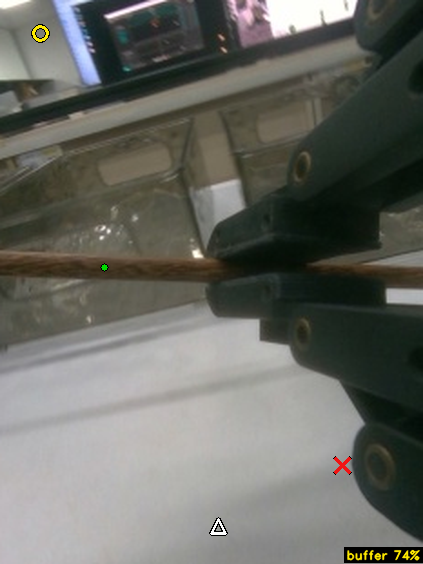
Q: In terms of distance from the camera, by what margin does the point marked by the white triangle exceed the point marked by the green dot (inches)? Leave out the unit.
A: 0.9
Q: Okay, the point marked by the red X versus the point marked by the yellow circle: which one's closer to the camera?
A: point marked by the red X
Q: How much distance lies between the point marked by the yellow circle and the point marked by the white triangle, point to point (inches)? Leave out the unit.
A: 189.7
